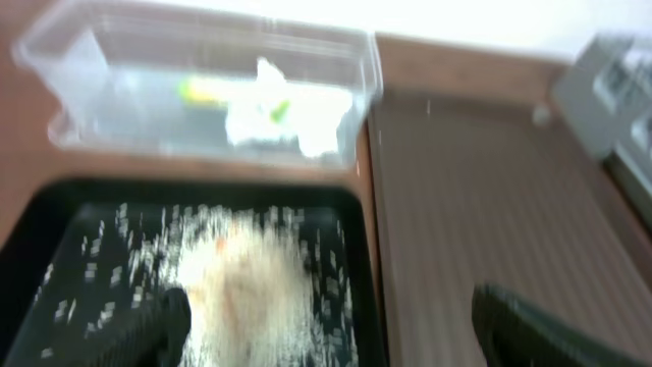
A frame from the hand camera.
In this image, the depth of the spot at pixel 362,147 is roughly 0.404 meters.
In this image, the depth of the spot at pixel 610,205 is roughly 0.397 meters.
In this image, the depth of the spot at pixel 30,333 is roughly 0.236 meters.
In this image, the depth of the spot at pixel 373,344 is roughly 0.248 meters.
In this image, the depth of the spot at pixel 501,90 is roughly 0.533 meters.
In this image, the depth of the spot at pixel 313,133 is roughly 0.347 meters.
